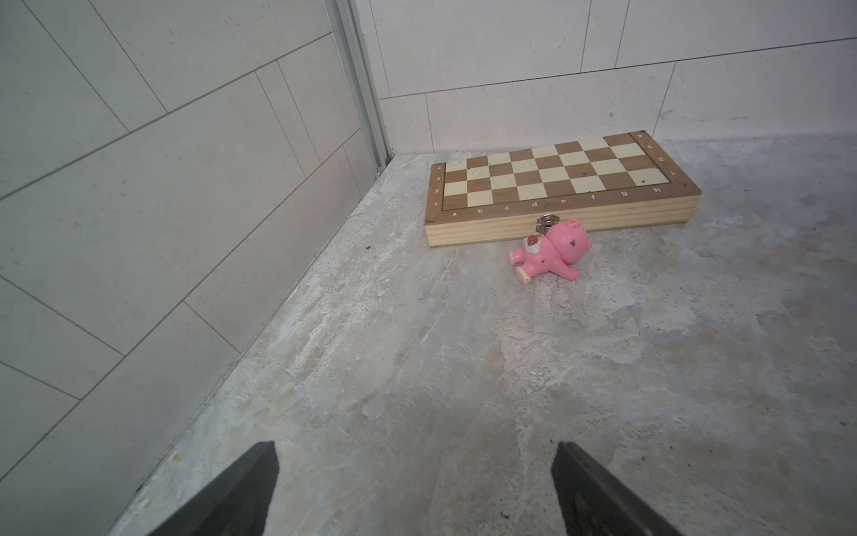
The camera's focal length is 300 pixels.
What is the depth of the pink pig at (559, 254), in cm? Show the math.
Physical size ≈ 6.7 cm
Edge pixels: (516, 273), (590, 241)
Size in the image = √((590 - 516)² + (273 - 241)²) = 81 px
Distance = focal length · physical size / size in the image = 300 · 6.7 / 81 = 24.8 cm
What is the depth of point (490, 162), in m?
0.37
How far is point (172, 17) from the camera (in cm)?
24.2
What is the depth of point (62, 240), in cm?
20.4
